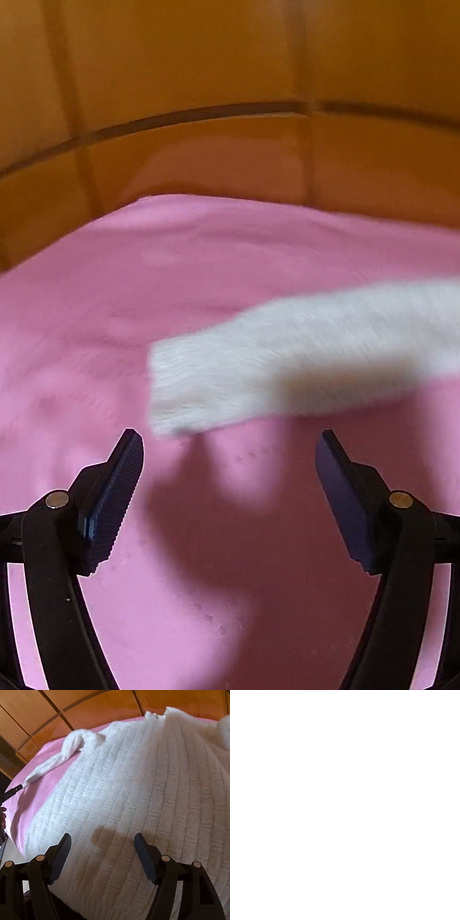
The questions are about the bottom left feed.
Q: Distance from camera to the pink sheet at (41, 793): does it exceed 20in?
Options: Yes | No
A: No
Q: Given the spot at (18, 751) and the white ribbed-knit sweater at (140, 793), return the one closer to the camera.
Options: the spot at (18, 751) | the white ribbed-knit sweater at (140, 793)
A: the white ribbed-knit sweater at (140, 793)
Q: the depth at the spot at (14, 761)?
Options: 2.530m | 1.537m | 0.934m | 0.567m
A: 1.537m
